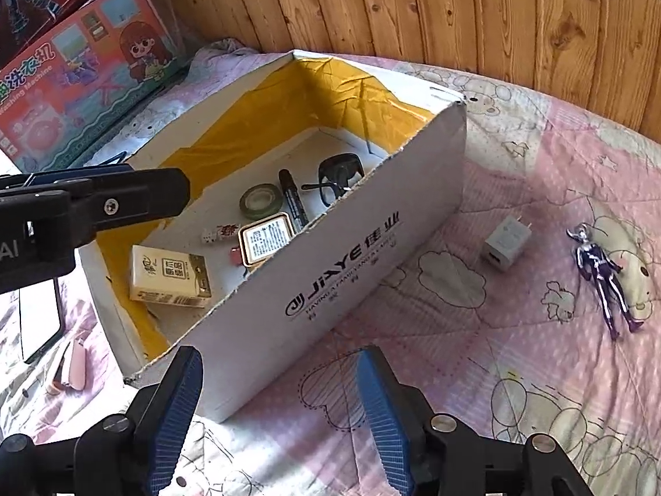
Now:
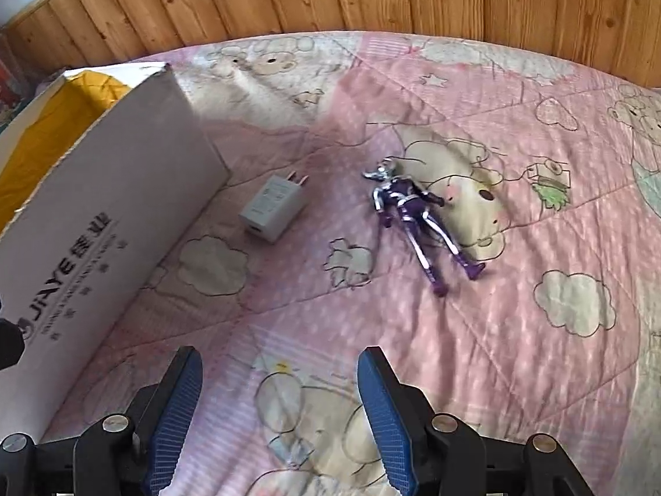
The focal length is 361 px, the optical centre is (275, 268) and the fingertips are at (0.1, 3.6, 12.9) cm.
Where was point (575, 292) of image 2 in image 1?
out of view
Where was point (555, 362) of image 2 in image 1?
out of view
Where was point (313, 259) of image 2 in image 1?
[534, 293]
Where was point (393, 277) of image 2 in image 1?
[586, 319]
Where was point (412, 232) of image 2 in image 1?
[602, 288]
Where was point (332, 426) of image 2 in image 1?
[542, 424]
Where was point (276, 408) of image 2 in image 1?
[506, 407]
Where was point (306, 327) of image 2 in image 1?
[530, 346]
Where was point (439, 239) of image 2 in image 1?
[616, 298]
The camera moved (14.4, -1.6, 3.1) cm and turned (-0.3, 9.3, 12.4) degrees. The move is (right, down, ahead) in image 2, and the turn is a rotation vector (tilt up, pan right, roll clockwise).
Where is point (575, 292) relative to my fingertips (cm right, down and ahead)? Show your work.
In image 1: out of view, so can't triangulate
Estimated depth ≈ 16.5 cm
Right of the camera ≈ 18.5 cm
Down from the camera ≈ 1.5 cm
From the fingertips = (right, down, depth) − fingertips = (18.5, 1.5, 16.5) − (0.1, 3.6, 12.9) = (18.4, -2.1, 3.6) cm
Between the fingers? no
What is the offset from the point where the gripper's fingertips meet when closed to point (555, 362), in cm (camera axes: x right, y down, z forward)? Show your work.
In image 1: out of view, so can't triangulate
Estimated depth ≈ 15.4 cm
Right of the camera ≈ 16.0 cm
Down from the camera ≈ 5.4 cm
From the fingertips = (right, down, depth) − fingertips = (16.0, 5.4, 15.4) − (0.1, 3.6, 12.9) = (15.9, 1.8, 2.5) cm
Between the fingers? no
